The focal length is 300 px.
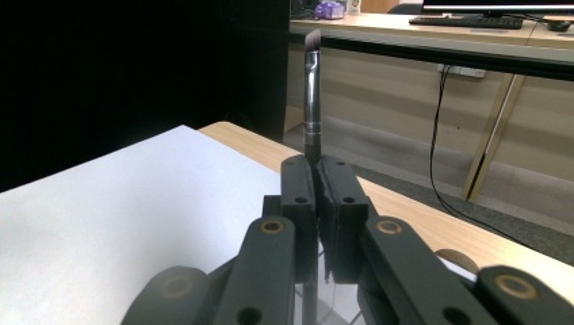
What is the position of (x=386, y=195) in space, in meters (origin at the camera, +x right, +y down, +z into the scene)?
(0.152, 0.051, 0.447)

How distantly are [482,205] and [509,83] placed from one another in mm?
606

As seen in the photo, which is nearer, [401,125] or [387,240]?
[387,240]

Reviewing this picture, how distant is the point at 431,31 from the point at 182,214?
1174 mm

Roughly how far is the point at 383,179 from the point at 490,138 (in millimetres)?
549

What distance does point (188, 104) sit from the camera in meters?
1.036

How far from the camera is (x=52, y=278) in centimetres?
31.1

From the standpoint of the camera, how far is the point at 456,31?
3.696 ft

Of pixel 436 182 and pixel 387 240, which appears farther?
pixel 436 182

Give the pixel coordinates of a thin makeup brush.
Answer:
(312,102)

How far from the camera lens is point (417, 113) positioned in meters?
1.366

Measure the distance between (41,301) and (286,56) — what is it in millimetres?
1225

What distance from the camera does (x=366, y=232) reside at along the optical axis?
0.070 metres

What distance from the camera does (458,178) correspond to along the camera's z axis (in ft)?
4.725

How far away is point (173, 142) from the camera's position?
1.852 ft

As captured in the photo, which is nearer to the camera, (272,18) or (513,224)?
(272,18)

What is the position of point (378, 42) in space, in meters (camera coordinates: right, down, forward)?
(0.306, -0.397, 0.977)

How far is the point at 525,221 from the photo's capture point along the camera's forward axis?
4.333ft
